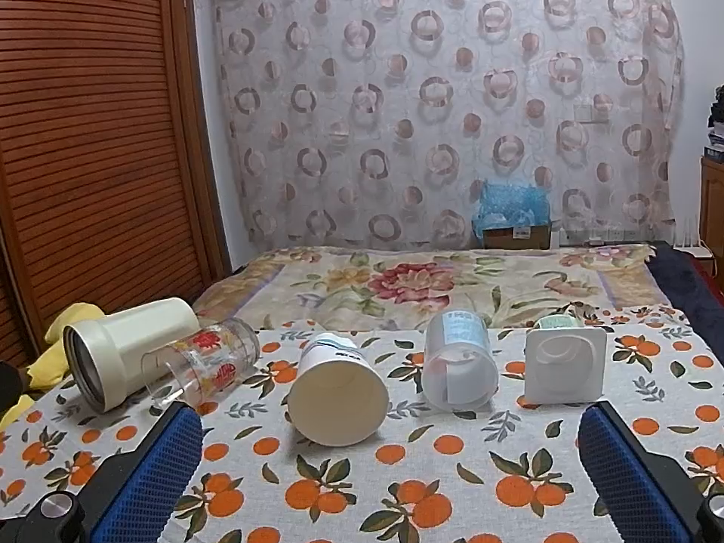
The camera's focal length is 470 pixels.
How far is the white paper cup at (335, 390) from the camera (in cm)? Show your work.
True span ≈ 6.8 cm
Opposite edges: (297, 378), (387, 408)
Apparent span = √((387 − 297)² + (408 − 378)²) = 95 px
Depth = focal length × true span / apparent span = 470 × 6.8 / 95 = 33.6 cm
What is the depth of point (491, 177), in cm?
216.0
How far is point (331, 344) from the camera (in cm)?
36.9
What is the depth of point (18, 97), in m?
0.719
